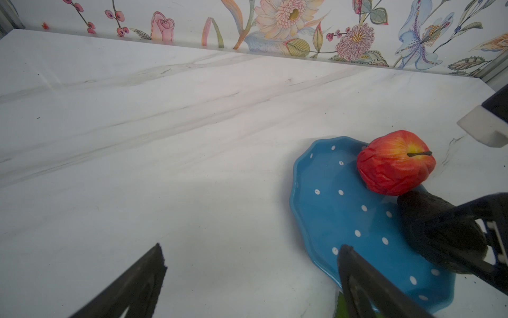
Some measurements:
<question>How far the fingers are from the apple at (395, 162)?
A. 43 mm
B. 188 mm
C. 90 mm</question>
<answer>B</answer>
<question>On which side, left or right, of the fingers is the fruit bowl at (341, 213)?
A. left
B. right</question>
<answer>B</answer>
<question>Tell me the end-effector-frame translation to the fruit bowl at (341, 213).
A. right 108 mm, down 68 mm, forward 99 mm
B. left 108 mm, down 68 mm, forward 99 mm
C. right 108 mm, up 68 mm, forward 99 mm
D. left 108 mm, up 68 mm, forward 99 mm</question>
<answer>A</answer>
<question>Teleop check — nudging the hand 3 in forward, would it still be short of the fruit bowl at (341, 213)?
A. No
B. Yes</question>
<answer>B</answer>
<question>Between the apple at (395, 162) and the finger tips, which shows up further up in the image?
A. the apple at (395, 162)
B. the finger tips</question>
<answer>A</answer>
